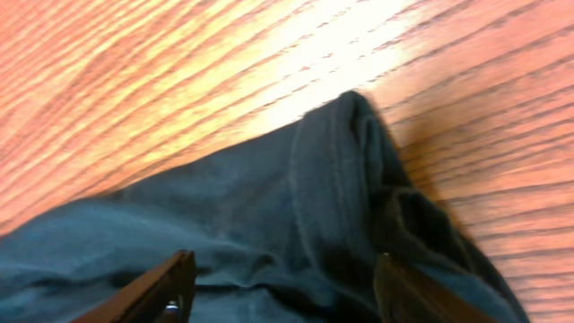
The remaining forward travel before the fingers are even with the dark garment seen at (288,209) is 1.5 in.
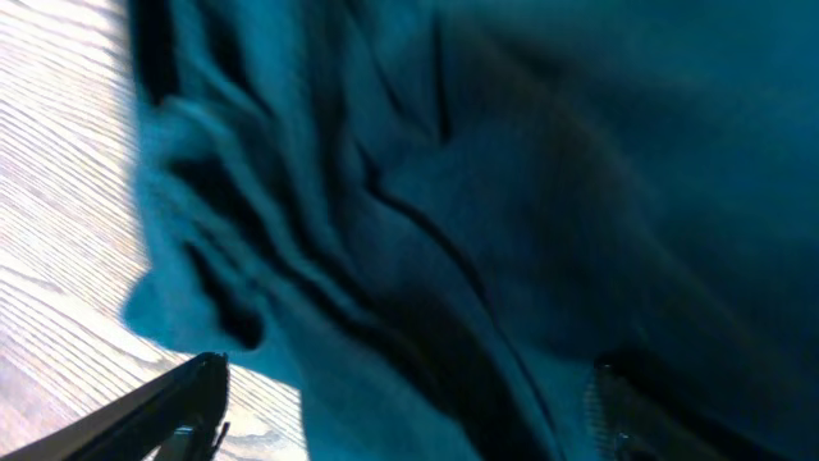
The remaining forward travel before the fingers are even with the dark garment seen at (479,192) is 1.7 in.
